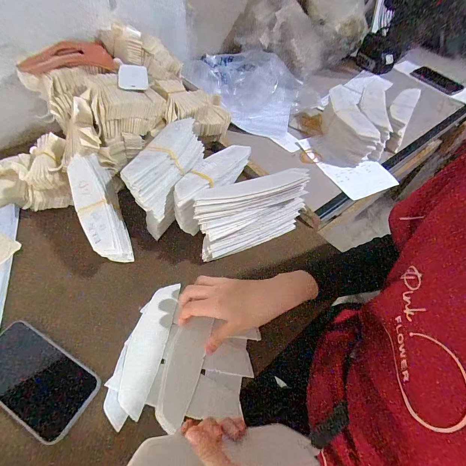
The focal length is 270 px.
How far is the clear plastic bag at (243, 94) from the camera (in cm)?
73.5
